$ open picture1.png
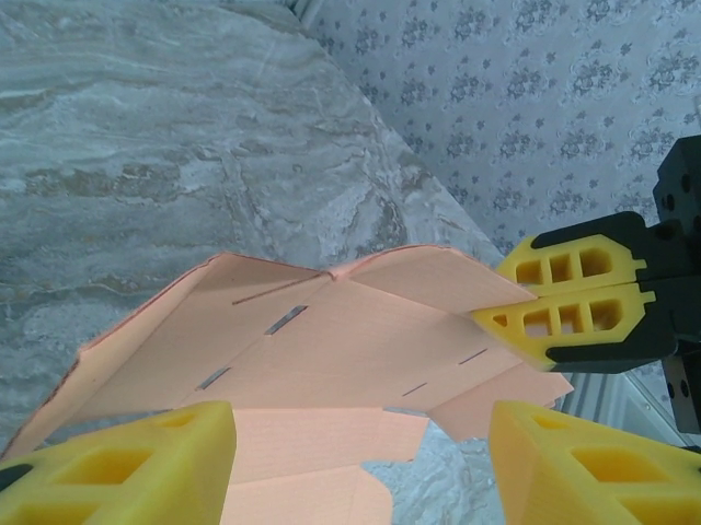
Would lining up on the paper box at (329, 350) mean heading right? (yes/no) no
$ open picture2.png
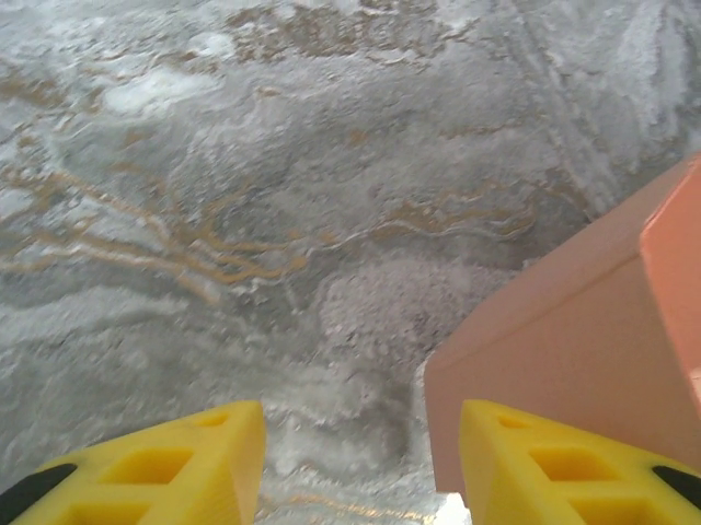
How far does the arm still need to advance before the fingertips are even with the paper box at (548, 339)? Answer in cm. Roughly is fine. 1 cm
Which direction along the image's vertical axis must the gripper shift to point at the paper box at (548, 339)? up
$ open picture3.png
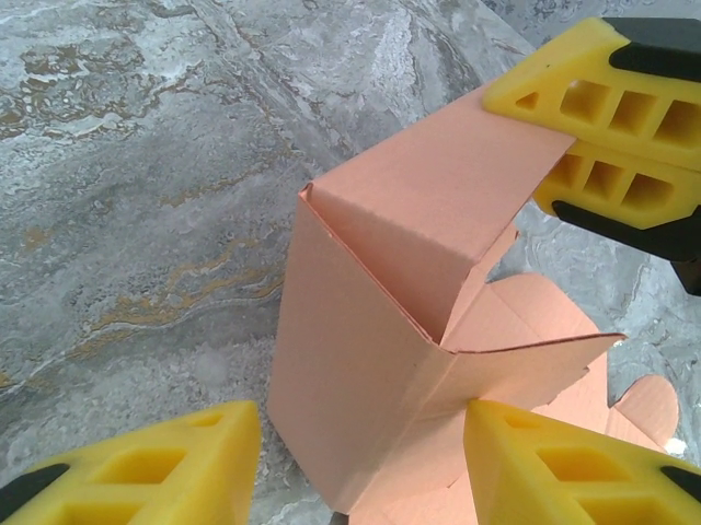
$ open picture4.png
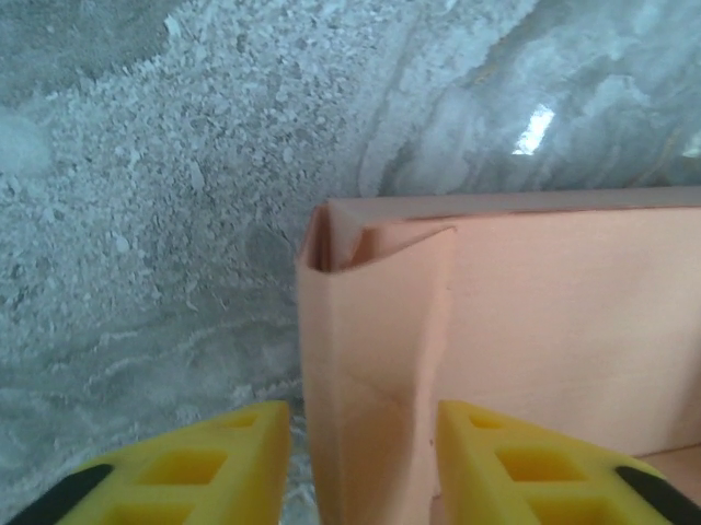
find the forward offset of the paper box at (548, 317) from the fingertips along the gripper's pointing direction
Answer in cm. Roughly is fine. 4 cm
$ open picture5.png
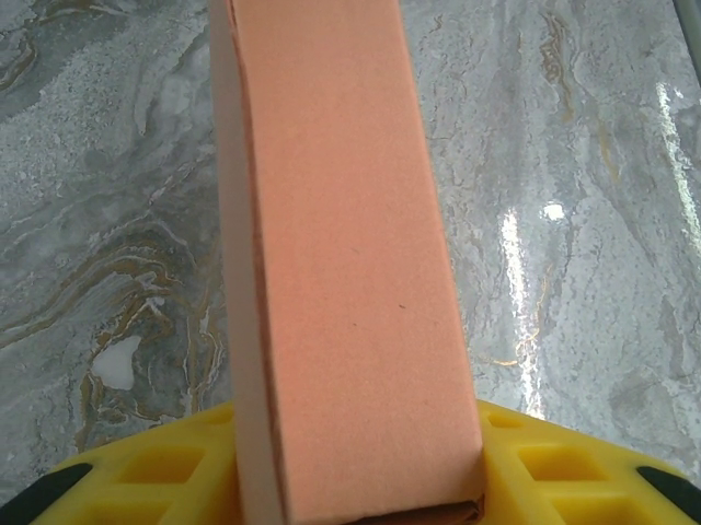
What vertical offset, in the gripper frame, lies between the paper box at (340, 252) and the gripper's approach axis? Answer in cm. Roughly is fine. up by 4 cm
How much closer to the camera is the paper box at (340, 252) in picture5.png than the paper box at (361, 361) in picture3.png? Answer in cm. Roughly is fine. 2 cm
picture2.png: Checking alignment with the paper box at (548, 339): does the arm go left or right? right
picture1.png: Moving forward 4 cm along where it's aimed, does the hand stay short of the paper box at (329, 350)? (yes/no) yes
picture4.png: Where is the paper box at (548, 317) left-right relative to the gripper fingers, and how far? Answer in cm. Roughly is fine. right by 5 cm
